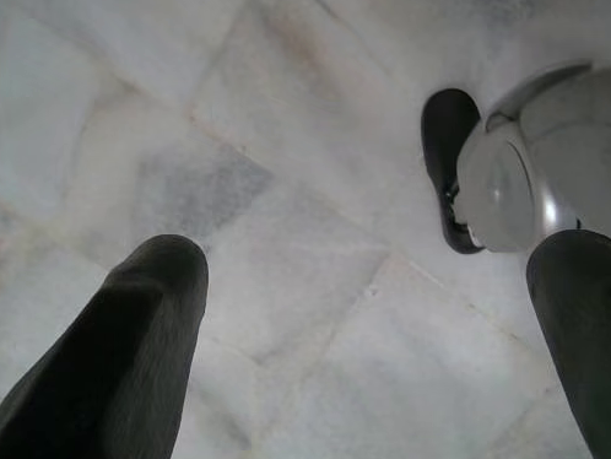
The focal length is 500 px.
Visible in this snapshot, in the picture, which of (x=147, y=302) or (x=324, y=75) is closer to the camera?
(x=147, y=302)

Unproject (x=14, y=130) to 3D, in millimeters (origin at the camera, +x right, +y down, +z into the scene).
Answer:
(-370, -126, 659)

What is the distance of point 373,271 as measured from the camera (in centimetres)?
61.3

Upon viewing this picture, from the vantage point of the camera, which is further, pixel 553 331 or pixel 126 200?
pixel 126 200

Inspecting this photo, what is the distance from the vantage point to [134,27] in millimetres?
600

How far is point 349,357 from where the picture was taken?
64.2cm

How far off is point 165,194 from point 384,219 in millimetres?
275

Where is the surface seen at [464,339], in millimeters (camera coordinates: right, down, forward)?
(197, 136, 611)

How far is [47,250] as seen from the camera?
0.689 metres

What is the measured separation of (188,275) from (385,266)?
532 millimetres

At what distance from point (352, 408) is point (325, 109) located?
38.2 cm

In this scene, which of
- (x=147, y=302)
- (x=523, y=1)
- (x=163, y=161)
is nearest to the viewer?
(x=147, y=302)

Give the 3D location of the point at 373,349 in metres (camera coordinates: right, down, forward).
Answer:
(0.087, 0.152, 0.634)

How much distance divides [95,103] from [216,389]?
0.400 m

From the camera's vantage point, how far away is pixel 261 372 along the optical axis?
669 millimetres

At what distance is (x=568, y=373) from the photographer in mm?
84

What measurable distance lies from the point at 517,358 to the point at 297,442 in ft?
1.020

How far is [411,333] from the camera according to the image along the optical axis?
621 mm

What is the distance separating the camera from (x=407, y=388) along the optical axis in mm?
637

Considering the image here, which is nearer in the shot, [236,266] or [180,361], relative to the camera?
[180,361]

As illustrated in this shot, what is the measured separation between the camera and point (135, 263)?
8.9 centimetres

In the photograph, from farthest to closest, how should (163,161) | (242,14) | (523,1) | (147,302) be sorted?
(163,161) > (242,14) > (523,1) > (147,302)

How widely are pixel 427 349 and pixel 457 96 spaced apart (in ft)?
1.008
